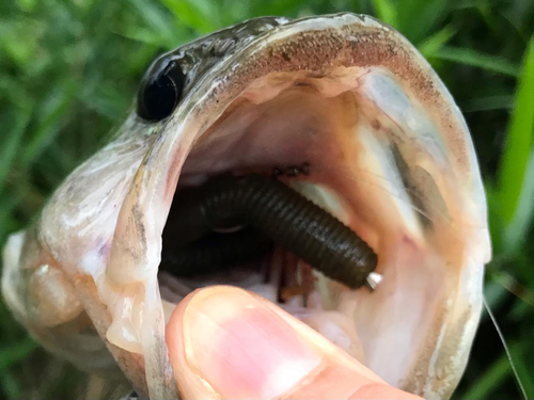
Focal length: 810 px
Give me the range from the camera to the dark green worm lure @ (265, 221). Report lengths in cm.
It's roughly 16.2 centimetres from the lens.
